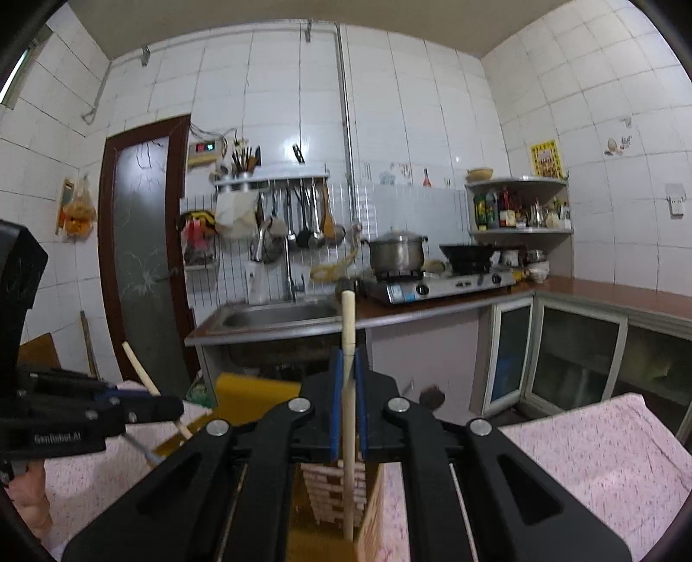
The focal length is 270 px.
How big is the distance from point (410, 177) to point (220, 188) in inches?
42.17

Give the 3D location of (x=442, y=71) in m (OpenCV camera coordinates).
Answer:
(0.746, -1.658, 1.480)

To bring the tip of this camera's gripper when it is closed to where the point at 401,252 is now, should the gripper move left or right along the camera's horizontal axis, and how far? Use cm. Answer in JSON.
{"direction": "right", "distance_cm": 22.5}

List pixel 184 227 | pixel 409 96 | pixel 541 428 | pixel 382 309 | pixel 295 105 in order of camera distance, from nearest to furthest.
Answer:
pixel 541 428
pixel 382 309
pixel 184 227
pixel 295 105
pixel 409 96

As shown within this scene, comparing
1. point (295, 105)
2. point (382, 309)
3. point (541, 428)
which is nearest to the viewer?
point (541, 428)

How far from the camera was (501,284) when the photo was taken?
3.583ft

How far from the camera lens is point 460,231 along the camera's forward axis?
1.614 m

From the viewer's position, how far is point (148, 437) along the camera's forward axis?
0.270 metres

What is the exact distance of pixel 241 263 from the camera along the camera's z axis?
51.11 inches

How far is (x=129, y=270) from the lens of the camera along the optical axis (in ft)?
3.780

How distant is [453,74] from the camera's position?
1.504 meters

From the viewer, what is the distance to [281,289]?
135.2 centimetres

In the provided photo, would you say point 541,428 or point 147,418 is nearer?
point 147,418

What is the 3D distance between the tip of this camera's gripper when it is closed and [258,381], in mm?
86

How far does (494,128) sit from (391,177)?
1.139m

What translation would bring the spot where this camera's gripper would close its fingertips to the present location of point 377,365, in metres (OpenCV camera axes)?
(0.114, 0.270, 0.841)

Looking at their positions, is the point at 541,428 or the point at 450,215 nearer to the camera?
the point at 541,428

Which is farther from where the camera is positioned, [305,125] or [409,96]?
[409,96]

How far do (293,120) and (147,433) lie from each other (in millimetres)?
1527

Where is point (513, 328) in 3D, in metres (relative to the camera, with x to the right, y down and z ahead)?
(0.796, 0.215, 1.082)

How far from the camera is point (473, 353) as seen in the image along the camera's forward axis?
1.112 m

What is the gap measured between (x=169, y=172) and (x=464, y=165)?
1854 millimetres

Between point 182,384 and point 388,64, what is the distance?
2484 millimetres

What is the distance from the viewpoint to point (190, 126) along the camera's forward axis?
112.7cm

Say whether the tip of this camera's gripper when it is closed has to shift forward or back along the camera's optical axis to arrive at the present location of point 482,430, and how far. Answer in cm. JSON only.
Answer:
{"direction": "back", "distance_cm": 6.5}

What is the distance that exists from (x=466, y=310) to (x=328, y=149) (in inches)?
43.19

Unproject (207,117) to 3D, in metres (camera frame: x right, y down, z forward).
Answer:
(-0.794, -0.946, 1.146)
